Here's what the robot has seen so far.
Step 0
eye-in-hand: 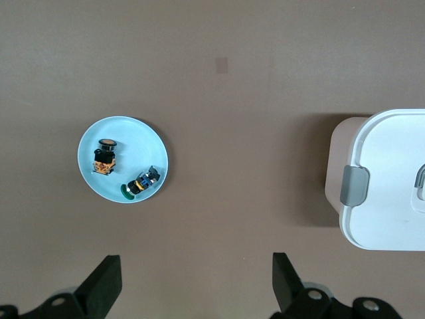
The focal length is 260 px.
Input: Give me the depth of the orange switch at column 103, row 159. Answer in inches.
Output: About 20.1 inches.
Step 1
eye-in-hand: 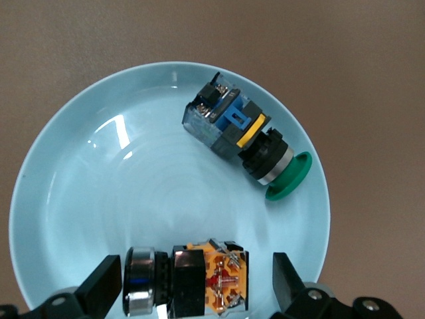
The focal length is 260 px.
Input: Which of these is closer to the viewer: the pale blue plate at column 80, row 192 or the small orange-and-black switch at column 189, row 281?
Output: The small orange-and-black switch.
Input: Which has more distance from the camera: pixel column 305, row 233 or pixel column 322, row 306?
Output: Pixel column 305, row 233.
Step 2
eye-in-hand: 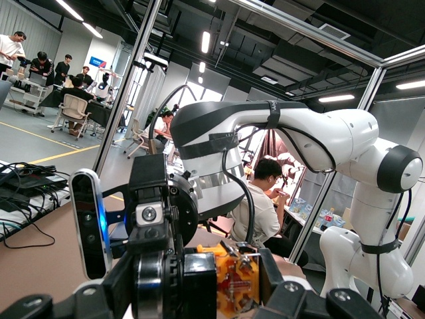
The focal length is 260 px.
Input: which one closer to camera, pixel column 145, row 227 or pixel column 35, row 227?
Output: Pixel column 145, row 227.
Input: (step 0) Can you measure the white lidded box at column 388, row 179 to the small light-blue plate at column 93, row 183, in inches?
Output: About 21.7 inches.
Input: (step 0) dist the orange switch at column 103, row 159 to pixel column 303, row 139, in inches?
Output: About 16.1 inches.
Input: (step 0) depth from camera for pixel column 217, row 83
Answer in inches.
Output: About 19.9 inches.
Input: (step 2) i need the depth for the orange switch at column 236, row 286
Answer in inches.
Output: About 5.1 inches.
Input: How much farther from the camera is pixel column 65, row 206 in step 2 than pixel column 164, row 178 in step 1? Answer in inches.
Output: 37.2 inches.
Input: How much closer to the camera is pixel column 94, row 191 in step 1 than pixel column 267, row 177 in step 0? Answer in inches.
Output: 15.7 inches.
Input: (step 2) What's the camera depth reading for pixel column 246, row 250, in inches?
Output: About 5.5 inches.
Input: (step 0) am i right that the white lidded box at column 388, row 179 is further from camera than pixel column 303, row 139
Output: No.
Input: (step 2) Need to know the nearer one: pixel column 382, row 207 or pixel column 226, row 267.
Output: Pixel column 226, row 267.
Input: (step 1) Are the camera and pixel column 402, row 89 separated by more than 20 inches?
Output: No.
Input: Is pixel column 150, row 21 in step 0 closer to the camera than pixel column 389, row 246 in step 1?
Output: No.
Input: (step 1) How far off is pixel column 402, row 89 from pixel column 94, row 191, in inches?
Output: About 9.9 inches.
